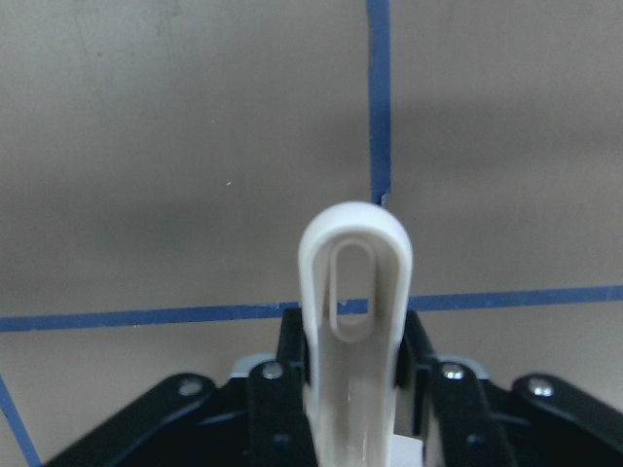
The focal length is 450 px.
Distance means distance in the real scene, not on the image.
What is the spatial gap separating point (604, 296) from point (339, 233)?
207 millimetres

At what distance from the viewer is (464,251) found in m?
0.245

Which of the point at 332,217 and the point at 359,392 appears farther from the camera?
the point at 359,392

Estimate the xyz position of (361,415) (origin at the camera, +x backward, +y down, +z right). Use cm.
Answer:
(-16.0, 6.5, 1.6)

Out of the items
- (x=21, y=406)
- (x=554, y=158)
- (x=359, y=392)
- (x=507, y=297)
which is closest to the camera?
(x=359, y=392)

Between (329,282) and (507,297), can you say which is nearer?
(329,282)

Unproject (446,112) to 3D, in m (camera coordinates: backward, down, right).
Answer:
(-0.218, -0.058, 0.063)

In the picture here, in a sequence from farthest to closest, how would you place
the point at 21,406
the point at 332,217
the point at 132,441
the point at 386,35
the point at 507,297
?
the point at 21,406, the point at 507,297, the point at 386,35, the point at 332,217, the point at 132,441

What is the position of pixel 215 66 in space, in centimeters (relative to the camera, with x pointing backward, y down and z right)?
(-21.2, -7.8, -4.7)

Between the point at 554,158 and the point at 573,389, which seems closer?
the point at 573,389

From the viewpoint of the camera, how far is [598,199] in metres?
0.234

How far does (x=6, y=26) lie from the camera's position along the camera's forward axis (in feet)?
0.679

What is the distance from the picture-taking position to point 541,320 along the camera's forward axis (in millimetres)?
260

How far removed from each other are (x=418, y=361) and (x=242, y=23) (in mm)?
166

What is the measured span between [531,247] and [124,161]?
22.1 cm

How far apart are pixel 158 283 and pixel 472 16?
212 millimetres

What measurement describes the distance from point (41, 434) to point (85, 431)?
1.27 inches

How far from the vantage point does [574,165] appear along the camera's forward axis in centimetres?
22.7

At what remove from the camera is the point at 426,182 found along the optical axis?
23.1 centimetres

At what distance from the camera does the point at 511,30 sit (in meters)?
0.204

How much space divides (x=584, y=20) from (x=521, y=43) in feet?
0.094

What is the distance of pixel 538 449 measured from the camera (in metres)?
0.102

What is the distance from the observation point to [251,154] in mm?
227
